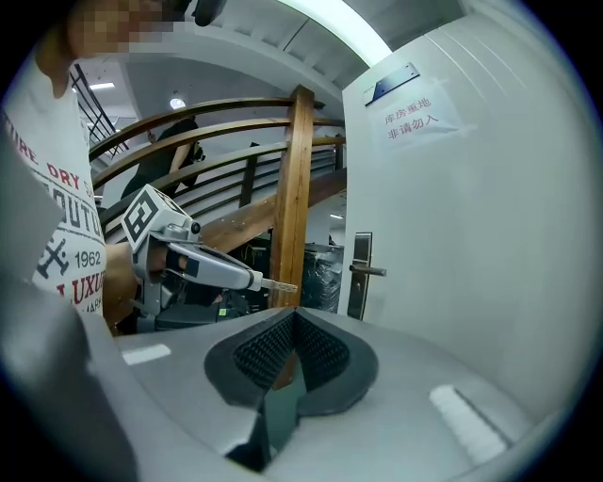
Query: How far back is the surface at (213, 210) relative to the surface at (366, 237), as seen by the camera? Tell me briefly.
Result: By about 140.8 centimetres.
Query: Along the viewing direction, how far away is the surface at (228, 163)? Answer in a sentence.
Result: The depth is 66.1 centimetres.
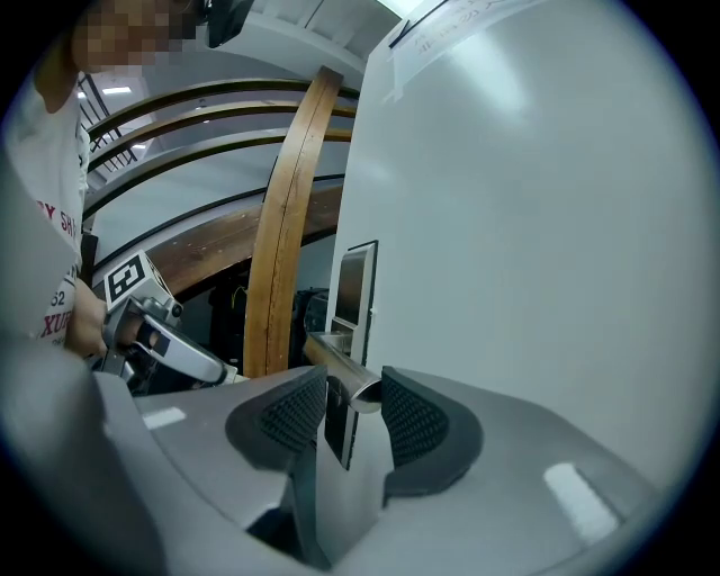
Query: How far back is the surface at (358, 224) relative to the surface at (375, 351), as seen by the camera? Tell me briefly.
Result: By about 6.4 centimetres.
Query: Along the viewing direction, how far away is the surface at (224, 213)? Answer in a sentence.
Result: The depth is 155.5 centimetres.
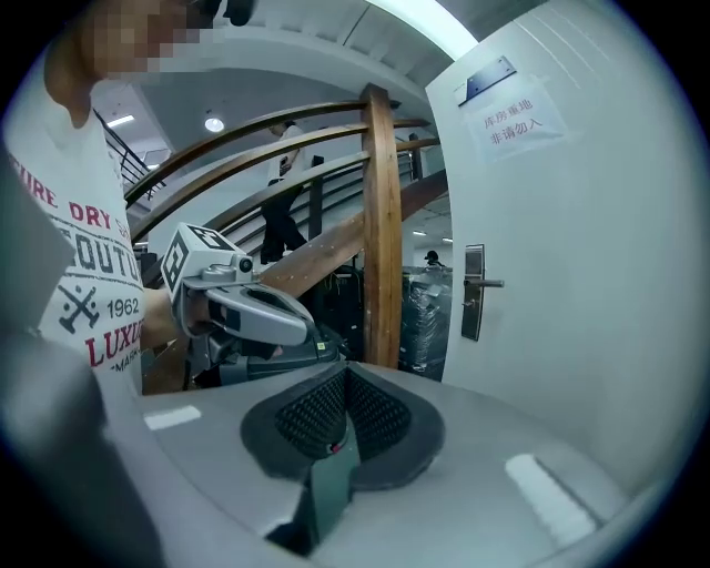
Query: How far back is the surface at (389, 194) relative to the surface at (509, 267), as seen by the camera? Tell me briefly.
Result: By about 42.1 centimetres.
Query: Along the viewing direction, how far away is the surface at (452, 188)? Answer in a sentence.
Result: The depth is 56.4 centimetres.
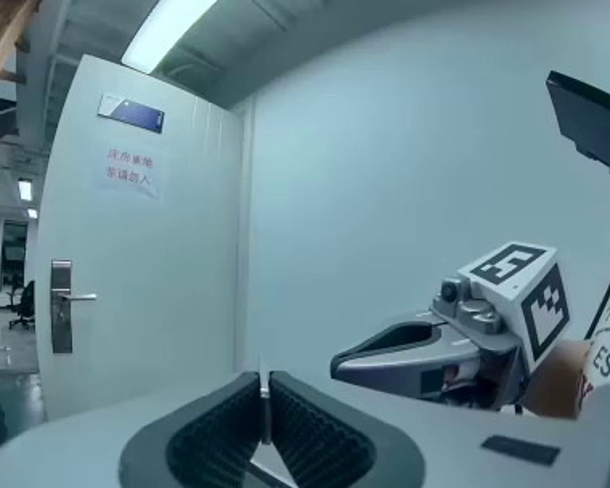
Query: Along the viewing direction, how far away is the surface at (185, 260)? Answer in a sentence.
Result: The depth is 99.3 centimetres.
